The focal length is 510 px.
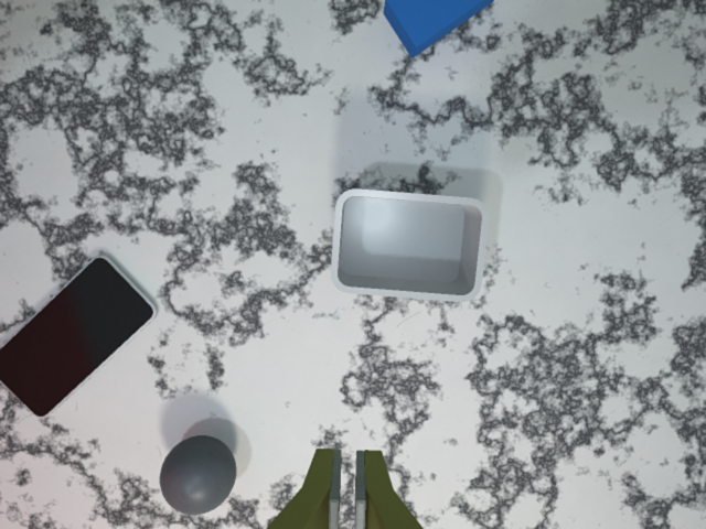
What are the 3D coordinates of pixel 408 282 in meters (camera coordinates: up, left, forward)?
(-0.016, -0.049, 0.449)

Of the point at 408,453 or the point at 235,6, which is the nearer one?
the point at 235,6

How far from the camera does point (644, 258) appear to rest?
46.7cm

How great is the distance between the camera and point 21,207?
1.531 feet

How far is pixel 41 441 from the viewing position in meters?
0.495

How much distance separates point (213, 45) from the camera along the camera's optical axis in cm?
44.7

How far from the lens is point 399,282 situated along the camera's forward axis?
445mm

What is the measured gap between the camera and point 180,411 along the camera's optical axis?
1.606 feet

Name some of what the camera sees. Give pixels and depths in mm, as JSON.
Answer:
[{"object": "ball", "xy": [198, 475], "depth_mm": 431}, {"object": "bin", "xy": [409, 245], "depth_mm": 464}, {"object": "phone", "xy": [74, 335], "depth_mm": 473}]

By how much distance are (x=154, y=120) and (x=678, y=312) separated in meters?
0.509

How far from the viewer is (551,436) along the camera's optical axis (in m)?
0.489

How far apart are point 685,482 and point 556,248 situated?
264 millimetres

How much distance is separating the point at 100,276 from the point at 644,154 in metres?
0.502

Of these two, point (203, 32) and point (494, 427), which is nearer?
point (203, 32)

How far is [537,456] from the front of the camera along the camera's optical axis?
1.613ft

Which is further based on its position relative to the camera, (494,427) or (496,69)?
(494,427)

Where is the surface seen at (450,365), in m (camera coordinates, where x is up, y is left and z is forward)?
(-0.095, -0.092, 0.481)

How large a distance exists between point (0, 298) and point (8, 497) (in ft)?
0.656
